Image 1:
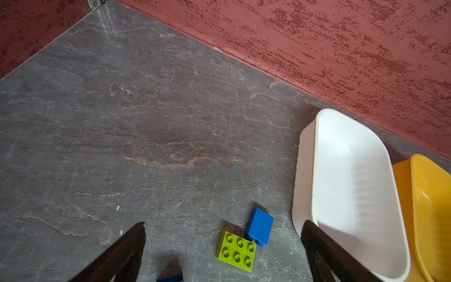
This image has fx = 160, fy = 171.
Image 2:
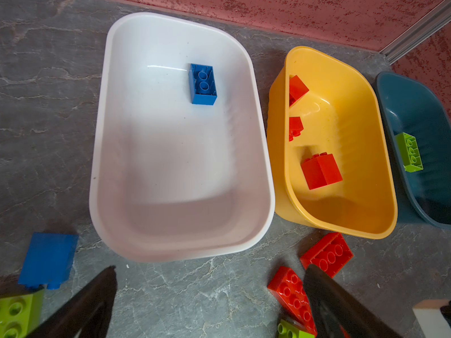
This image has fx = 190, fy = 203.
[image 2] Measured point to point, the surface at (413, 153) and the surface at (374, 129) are 152 millimetres apart.
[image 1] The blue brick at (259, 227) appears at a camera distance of 238 millimetres.
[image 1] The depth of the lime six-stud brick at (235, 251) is 214 millimetres.
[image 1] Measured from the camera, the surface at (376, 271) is 228 millimetres away.
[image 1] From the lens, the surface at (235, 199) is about 260 millimetres away.
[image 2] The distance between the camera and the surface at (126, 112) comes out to 224 millimetres.
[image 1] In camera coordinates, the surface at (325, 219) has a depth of 285 millimetres.
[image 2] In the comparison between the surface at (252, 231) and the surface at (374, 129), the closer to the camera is the surface at (252, 231).
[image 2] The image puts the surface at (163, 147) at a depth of 233 millimetres.
